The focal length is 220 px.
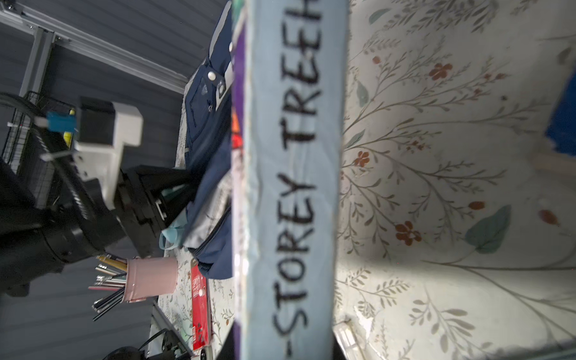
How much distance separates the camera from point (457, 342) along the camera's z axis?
0.15 m

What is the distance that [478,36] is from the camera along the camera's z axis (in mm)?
162

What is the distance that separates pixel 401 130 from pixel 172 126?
83.2 cm

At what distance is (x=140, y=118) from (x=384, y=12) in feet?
0.85

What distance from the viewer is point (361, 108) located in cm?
22.8

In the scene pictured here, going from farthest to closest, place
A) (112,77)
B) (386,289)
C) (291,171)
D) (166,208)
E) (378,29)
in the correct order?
(112,77) → (166,208) → (378,29) → (386,289) → (291,171)

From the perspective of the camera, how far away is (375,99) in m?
0.22

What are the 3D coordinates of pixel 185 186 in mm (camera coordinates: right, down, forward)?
(-133, 7, 278)

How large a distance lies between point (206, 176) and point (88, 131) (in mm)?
122

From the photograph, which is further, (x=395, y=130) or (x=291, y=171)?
(x=395, y=130)

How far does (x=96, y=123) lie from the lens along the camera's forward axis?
17.8cm

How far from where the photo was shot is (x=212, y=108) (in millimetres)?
431

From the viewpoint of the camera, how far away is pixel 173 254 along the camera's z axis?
2.083ft

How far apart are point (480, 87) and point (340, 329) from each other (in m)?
0.22

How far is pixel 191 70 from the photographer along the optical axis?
0.79 m

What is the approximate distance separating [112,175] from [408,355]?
29.0 cm

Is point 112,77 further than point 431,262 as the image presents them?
Yes

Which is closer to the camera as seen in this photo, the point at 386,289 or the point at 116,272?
the point at 386,289

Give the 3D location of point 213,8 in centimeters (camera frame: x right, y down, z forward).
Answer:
(-19.3, -41.3, 54.8)

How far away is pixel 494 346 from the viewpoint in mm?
137

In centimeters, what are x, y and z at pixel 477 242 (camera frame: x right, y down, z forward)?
(12.6, 3.9, 14.8)

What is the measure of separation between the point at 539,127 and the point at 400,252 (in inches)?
4.54

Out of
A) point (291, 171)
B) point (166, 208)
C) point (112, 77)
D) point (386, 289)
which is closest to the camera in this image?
point (291, 171)
